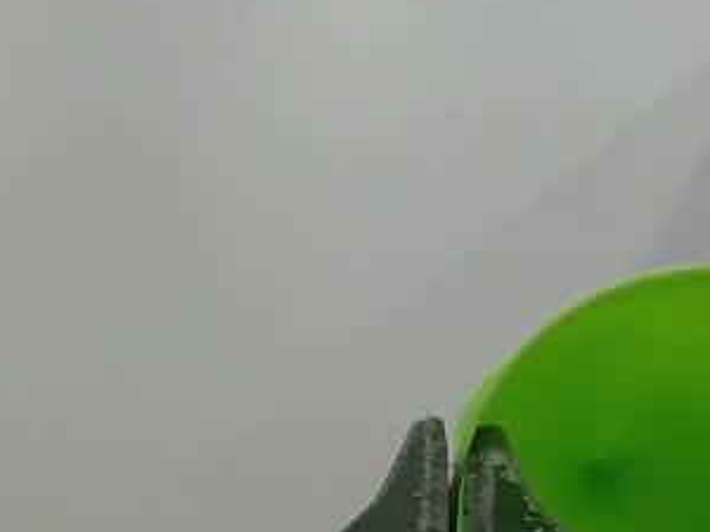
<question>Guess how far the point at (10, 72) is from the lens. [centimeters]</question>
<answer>~72.3 cm.</answer>
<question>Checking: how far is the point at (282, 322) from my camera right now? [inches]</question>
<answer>~27.9 in.</answer>
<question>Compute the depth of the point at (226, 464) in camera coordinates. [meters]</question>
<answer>~0.662 m.</answer>
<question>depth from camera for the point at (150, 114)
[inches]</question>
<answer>~29.1 in.</answer>
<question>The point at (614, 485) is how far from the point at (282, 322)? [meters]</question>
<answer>~0.534 m.</answer>
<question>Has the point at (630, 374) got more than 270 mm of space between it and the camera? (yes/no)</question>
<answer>No.</answer>
